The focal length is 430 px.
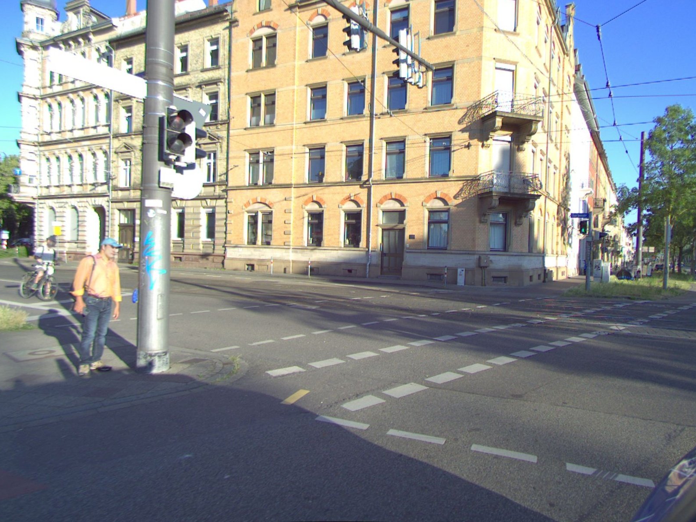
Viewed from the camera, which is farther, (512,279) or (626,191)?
(626,191)

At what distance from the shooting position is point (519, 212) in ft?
69.7

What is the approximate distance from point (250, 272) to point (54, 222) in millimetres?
17219

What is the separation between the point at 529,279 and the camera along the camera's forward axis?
73.0 feet

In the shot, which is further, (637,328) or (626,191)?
(626,191)

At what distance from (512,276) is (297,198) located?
12.3 meters

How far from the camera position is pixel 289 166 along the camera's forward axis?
2492cm

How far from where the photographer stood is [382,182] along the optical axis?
22639 millimetres

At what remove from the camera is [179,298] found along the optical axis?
13025 mm

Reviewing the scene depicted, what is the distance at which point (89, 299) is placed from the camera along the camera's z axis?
5.29m

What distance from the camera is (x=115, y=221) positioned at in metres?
31.3

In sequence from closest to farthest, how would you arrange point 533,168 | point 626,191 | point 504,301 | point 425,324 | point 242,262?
point 425,324, point 504,301, point 533,168, point 242,262, point 626,191

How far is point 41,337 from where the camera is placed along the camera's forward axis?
293 inches

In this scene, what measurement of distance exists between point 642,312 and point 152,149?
12.9 meters

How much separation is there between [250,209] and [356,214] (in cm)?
645

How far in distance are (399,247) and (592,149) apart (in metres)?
35.2

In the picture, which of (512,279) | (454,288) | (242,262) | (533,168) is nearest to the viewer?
(454,288)

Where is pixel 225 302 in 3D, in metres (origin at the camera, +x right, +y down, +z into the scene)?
(-3.55, 1.14, 12.42)

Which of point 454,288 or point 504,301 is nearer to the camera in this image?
point 504,301

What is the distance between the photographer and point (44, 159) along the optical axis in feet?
115

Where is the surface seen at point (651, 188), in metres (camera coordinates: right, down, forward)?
(19.61, -4.52, 28.36)

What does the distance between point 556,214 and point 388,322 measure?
2378cm

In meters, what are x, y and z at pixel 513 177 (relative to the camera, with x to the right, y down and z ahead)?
(8.09, -3.95, 21.27)
